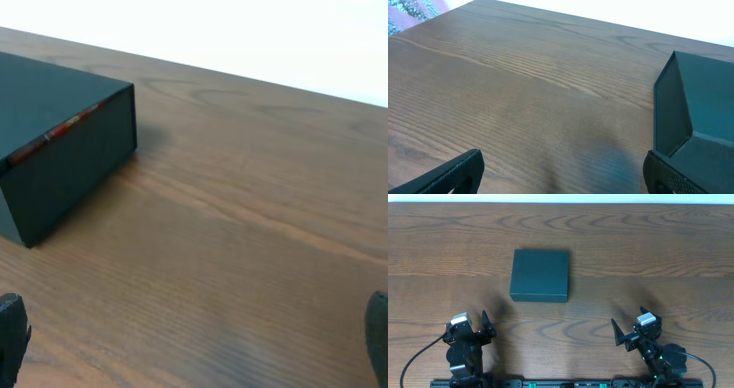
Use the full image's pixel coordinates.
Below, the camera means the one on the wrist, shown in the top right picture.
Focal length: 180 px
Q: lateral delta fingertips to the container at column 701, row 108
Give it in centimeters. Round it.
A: With respect to the gripper tips, the lateral displacement of the container at column 701, row 108 is 15 cm right.
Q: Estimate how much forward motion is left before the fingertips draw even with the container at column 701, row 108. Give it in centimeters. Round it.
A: Ignoring sideways offset, the container at column 701, row 108 is ahead of the fingertips along the tool axis by 10 cm.
